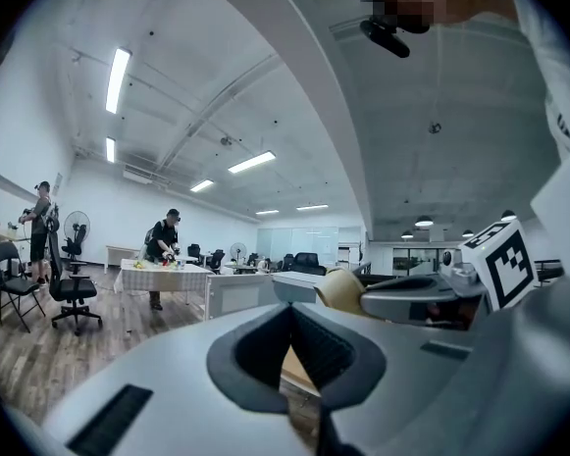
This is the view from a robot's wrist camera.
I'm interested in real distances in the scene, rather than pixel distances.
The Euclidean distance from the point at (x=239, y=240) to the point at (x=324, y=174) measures 471.0 cm.
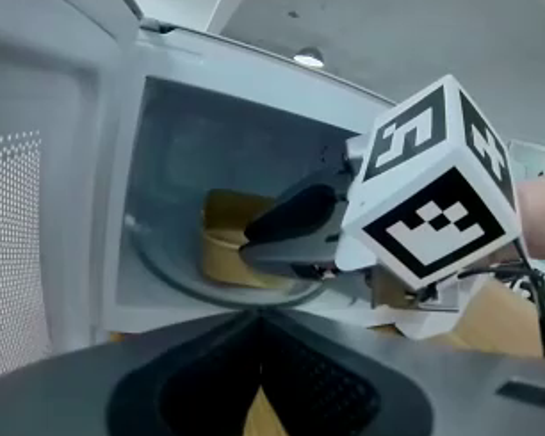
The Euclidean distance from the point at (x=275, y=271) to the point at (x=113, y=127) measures 15.1 cm.
